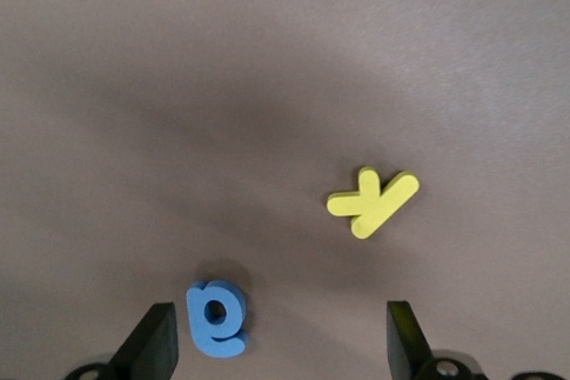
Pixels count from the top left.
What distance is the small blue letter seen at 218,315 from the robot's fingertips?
4.7 centimetres.

